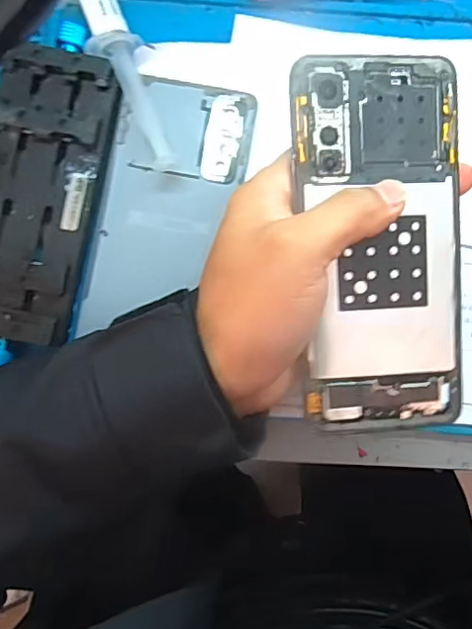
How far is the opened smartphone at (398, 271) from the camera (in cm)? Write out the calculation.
Opposite edges: (372, 56), (379, 428)
True size across the line of sight ≈ 16.3 cm
Size in the image = √((379 − 372)² + (428 − 56)²) = 372 px
Focal length ≈ 550 px
Distance = focal length × true size ÷ size in the image = 550 × 16.3 ÷ 372 = 24.1 cm
